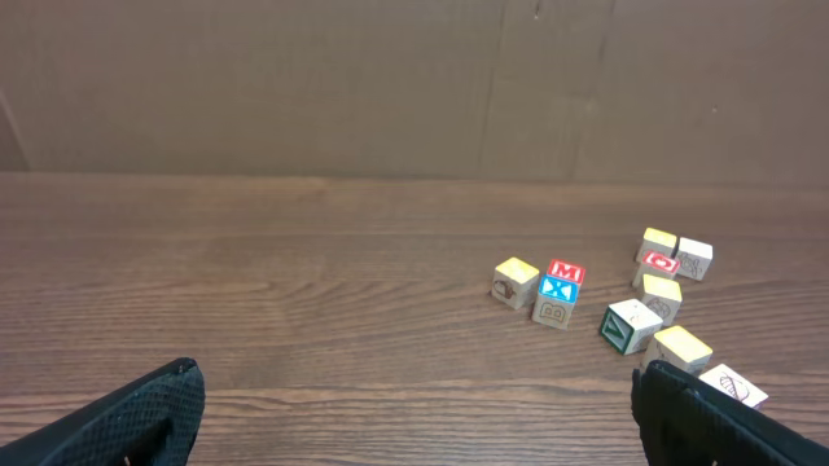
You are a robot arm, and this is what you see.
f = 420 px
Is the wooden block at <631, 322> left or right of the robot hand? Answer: right
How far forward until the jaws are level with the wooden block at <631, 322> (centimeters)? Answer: approx. 19.1 cm
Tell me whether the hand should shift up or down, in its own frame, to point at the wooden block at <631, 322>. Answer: down
